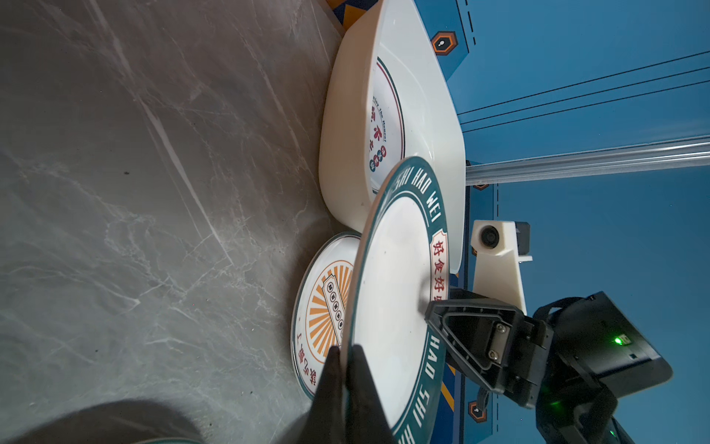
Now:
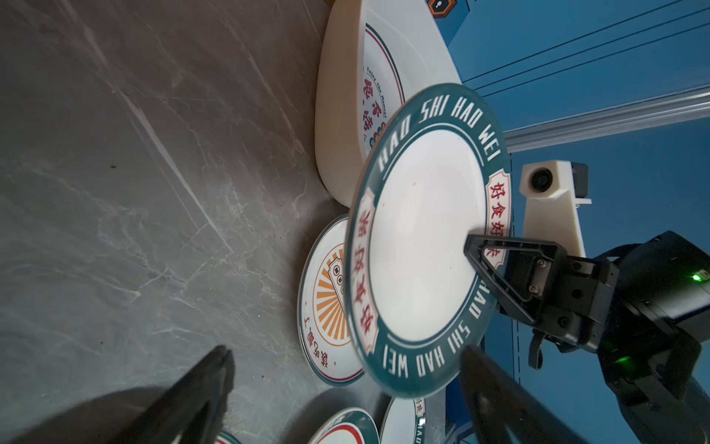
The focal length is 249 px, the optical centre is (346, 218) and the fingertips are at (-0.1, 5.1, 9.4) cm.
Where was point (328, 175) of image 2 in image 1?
[329, 193]
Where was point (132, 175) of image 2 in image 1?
[143, 183]
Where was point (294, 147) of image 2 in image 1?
[299, 164]
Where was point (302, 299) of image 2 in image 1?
[297, 314]
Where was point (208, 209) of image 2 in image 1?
[213, 220]
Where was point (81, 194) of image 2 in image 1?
[93, 198]
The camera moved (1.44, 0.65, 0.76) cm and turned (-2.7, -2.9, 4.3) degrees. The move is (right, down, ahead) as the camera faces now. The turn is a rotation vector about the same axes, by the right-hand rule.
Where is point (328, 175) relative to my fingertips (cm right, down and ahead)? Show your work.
In image 1: (329, 193)
Lens distortion: small, but non-square pixels can throw off triangulation
Depth by eye: about 30.0 cm
Right of the camera: about -2.2 cm
Down from the camera: about -4.8 cm
Offset = (right, down, depth) - fingertips = (-2.2, -4.8, 30.0) - (-0.1, 5.1, 9.4) = (-2.1, -9.9, 20.6) cm
Would the fingertips close on that exact spot? no
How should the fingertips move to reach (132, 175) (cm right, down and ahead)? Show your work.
In image 1: (143, 183)
Lens distortion: small
With the camera's turn undone = (143, 183) rotated by (2.7, 2.9, -4.3) degrees = (160, 187)
Parallax in x = 160 - 132 = 28 px
Pixels from centre = 160 - 346 = -186 px
Depth = (focal length * move right - pixels from centre * move ahead) / parallax = (249 * 1.44 - (-186) * 0.76) / 28 = (358.56 - (-141.36)) / 28 = 499.92 / 28 = 17.9 cm
Right of the camera: about -15.4 cm
Down from the camera: about -2.8 cm
Offset = (right, down, depth) - fingertips = (-15.4, -2.8, 17.9) - (-0.1, 5.1, 9.4) = (-15.3, -7.9, 8.5) cm
Would the fingertips close on that exact spot? no
